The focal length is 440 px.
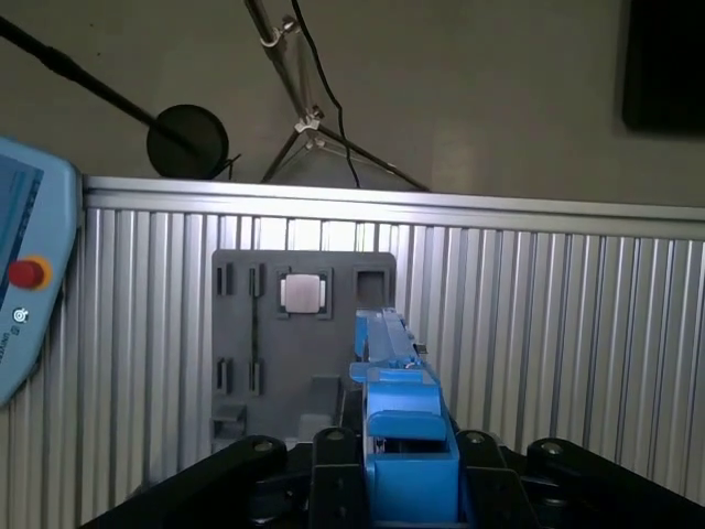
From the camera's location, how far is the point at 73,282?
49.6 cm

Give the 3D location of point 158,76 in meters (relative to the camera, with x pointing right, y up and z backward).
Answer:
(-0.570, 0.571, -1.272)

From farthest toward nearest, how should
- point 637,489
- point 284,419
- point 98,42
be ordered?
point 98,42 → point 284,419 → point 637,489

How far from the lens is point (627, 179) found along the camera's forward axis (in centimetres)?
130.8

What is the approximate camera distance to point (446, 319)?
505 millimetres

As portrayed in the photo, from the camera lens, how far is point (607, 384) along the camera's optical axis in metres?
0.507

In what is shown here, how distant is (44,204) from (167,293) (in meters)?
0.155

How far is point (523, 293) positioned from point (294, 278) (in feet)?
0.868

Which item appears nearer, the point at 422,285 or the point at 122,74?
the point at 422,285

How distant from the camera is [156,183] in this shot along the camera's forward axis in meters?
0.494

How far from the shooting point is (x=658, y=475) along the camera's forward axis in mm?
509

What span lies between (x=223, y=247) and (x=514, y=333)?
0.351 m

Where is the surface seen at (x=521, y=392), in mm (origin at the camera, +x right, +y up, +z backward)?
(198, -143, -507)

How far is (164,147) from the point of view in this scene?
1.223m

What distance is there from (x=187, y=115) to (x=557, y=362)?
45.00 inches

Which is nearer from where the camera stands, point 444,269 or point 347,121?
point 444,269

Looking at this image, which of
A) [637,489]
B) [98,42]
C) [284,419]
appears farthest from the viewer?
[98,42]

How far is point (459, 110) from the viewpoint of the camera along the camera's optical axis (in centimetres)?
129.9

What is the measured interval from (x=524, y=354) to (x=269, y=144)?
3.298 ft

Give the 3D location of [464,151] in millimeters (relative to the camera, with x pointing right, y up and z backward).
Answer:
(336, 356, -1301)

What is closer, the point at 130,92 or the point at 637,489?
the point at 637,489

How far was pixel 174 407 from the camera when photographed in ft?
1.633

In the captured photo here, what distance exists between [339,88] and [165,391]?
105.3 cm
